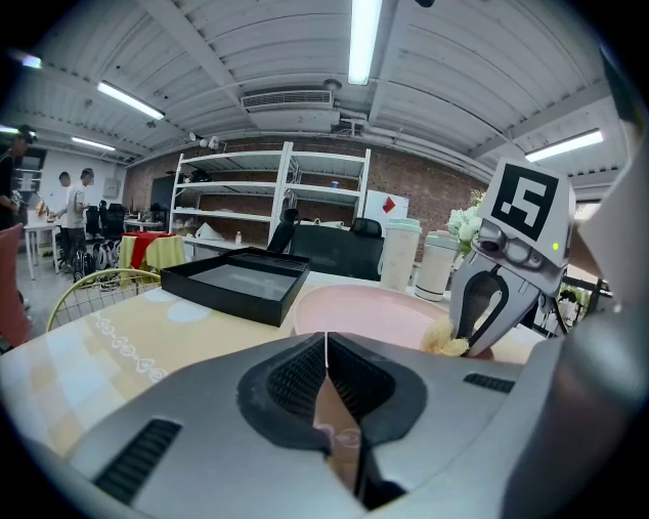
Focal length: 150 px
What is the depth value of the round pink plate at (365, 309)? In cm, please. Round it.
26 centimetres

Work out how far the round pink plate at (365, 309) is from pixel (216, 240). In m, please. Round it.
2.57 metres

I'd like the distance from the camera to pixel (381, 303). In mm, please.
278 millimetres

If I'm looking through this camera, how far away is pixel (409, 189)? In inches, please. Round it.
86 inches

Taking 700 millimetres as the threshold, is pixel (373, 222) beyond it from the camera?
yes

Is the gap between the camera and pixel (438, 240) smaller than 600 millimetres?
yes

